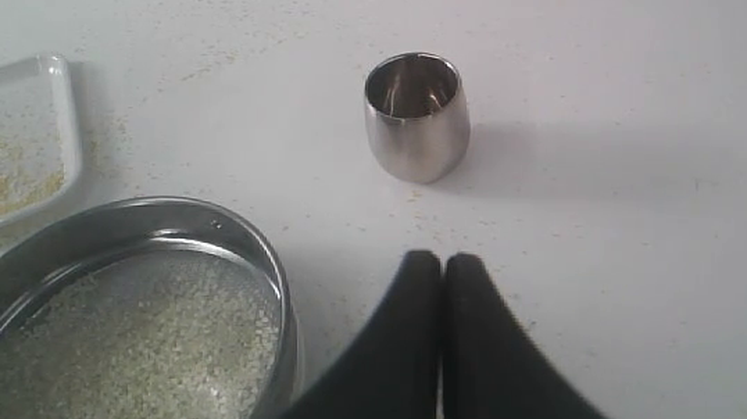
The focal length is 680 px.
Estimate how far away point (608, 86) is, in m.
0.556
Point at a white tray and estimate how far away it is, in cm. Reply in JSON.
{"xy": [42, 154], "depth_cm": 55.6}
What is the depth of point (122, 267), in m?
0.468
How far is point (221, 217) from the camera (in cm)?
44.5
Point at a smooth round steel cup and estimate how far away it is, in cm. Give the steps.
Position in the image: (414, 99)
Edges: (406, 55), (427, 182)
Span in the image = sqrt((427 - 406)^2 + (182 - 55)^2) = 129 px
Real span ≈ 9.3 cm
Distance = focal length * real span / span in the image = 680 * 9.3 / 129 = 49.0 cm
